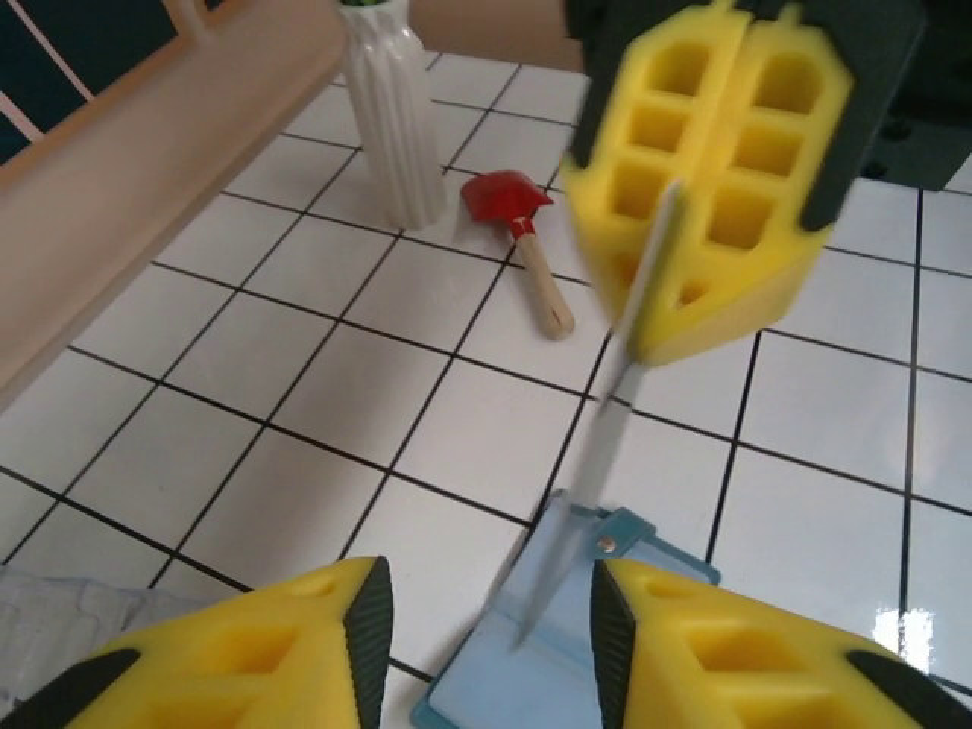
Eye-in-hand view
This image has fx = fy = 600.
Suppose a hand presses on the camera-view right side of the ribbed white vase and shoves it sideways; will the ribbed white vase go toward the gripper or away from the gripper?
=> away from the gripper
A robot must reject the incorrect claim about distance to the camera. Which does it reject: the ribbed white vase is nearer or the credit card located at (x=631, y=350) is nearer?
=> the ribbed white vase is nearer
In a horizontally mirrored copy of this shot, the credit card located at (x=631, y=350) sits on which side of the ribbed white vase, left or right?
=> left
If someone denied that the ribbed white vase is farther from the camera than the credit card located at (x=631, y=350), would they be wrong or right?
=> wrong
